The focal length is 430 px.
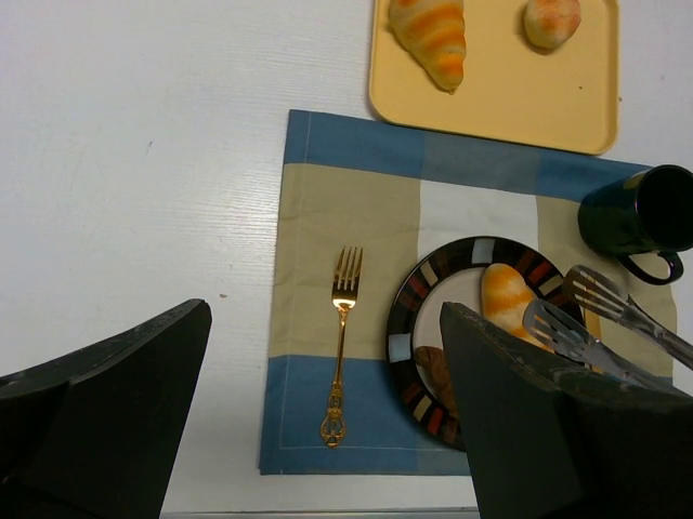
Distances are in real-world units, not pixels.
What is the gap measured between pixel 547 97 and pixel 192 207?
1.404 ft

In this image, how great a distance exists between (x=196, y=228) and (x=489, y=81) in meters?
0.371

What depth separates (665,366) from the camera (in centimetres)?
49.6

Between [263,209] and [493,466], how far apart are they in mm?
370

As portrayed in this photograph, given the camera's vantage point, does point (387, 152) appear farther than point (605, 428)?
Yes

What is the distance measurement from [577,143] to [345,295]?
13.22 inches

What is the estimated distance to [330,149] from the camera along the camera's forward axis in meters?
0.449

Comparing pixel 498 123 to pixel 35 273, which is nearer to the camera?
pixel 35 273

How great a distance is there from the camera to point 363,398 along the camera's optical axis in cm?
43.5

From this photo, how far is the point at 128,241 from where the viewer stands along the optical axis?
41.4 cm

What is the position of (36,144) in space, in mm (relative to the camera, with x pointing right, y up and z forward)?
(-293, 116, 408)

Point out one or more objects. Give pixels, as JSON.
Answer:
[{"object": "dark mug", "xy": [639, 211]}]

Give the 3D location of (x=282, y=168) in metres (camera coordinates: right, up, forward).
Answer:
(-0.059, 0.100, 0.444)

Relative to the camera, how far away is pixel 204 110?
1.432 feet

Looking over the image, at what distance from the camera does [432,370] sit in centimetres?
43.4

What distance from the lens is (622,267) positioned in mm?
497

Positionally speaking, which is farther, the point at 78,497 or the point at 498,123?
the point at 498,123

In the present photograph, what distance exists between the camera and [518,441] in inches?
3.39
